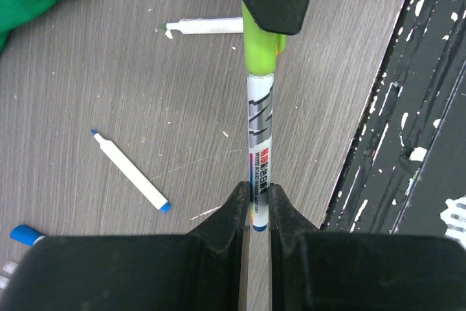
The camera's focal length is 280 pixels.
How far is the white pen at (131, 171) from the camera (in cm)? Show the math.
Real span ~ 11.3 cm
Edge pixels: (91, 129), (168, 210)
Span in pixels = sqrt((168 - 91)**2 + (210 - 129)**2) = 112 px
Distance from the camera = focal length * real span / span in pixels = 280 * 11.3 / 112 = 28.2 cm
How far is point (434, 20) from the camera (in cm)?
22.4
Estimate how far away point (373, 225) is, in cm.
26.4
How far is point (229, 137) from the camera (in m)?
0.268
